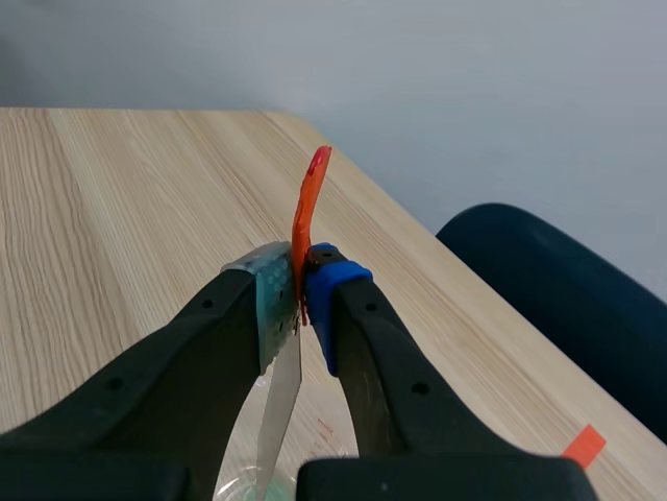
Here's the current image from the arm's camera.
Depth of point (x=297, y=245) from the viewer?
about 117 mm
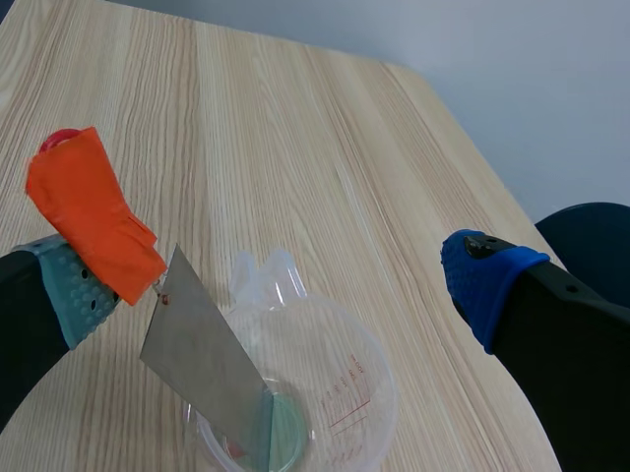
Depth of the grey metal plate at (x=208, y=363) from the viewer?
about 150 mm
